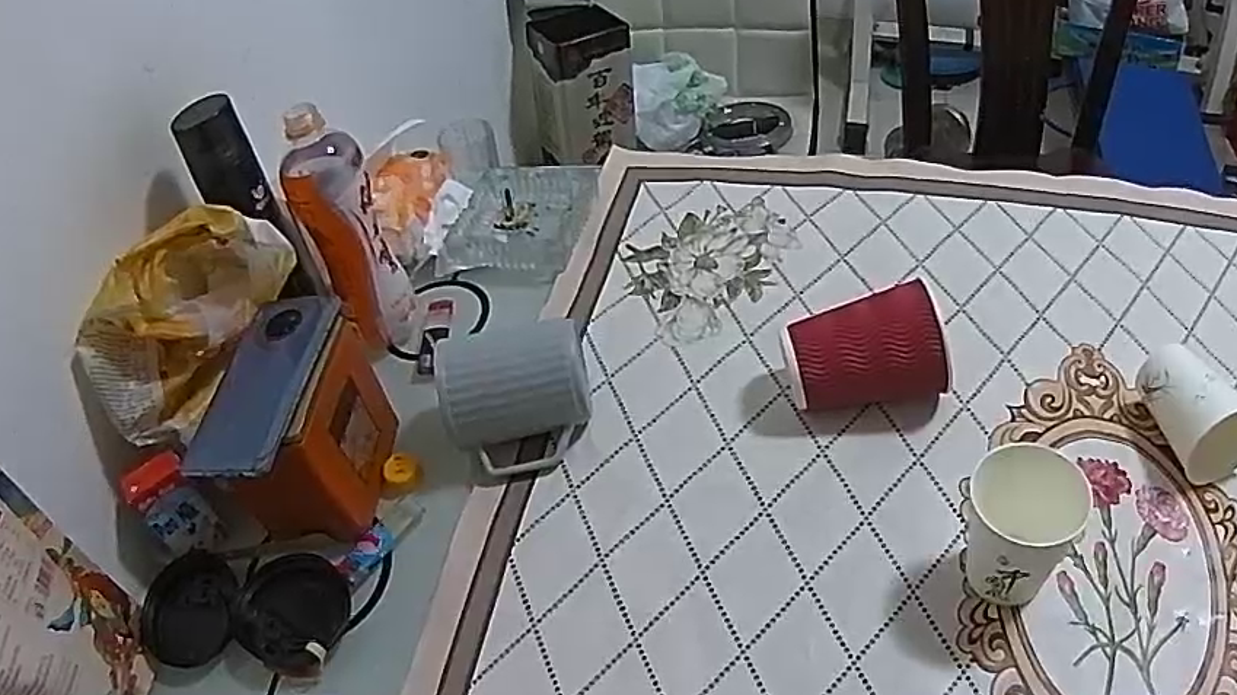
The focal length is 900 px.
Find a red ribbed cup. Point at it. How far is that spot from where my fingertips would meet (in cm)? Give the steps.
Where the fingertips would meet: pixel (720, 676), depth ≈ 13.1 cm
Red ribbed cup: pixel (874, 347), depth ≈ 60.6 cm
Forward = object depth − fingertip depth = 60.6 − 13.1 = 47.5 cm
Right of the fingertips ≈ 10.5 cm
Down from the fingertips ≈ -10.0 cm
Distance = √(forward² + right² + down²) = √(47.5² + 10.5² + (-10.0)²) = 49.7 cm
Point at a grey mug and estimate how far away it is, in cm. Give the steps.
Location: (510, 381)
Opposite edges: (503, 325), (526, 475)
Span in pixels = √((526 − 503)² + (475 − 325)²) = 152 px
Real span ≈ 11.0 cm
Distance from the camera = focal length × real span ÷ span in pixels = 900 × 11.0 ÷ 152 = 65.1 cm
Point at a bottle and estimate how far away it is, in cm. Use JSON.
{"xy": [324, 182], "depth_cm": 60.0}
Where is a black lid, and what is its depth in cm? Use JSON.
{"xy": [187, 611], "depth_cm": 56.2}
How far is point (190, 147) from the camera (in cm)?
54.6
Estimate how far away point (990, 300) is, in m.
0.719
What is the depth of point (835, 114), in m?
2.198
